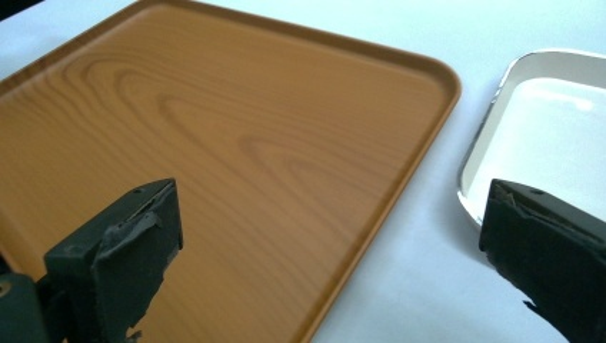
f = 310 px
Operator: Depth estimate for pixel 596,169, please. Reply in plain English.
Robot: Approximately 16.7 centimetres.
Operator: Depth check: which is nearer the camera, pixel 313,259 or pixel 27,240? Reply in plain English.
Robot: That's pixel 313,259.
Operator: Pixel 27,240 is how far from pixel 596,169? Reply in plain English.
Robot: Around 34.0 centimetres, point to point.
Operator: i need the depth for pixel 79,186
Reply in plain English.
Robot: I'd estimate 21.8 centimetres.
Operator: How far is pixel 79,186 located from pixel 27,40? Reply in plain English.
Robot: Around 29.5 centimetres, point to point.
Operator: What depth does the camera see pixel 27,40 at? Reply in plain English.
Robot: Approximately 37.9 centimetres.
Operator: What's the distance between pixel 313,259 and pixel 92,135? Reply in plain English.
Robot: Approximately 21.1 centimetres.
Operator: Along the viewing direction, how far away is pixel 92,135? Reply in plain English.
Robot: 25.0 centimetres, roughly.
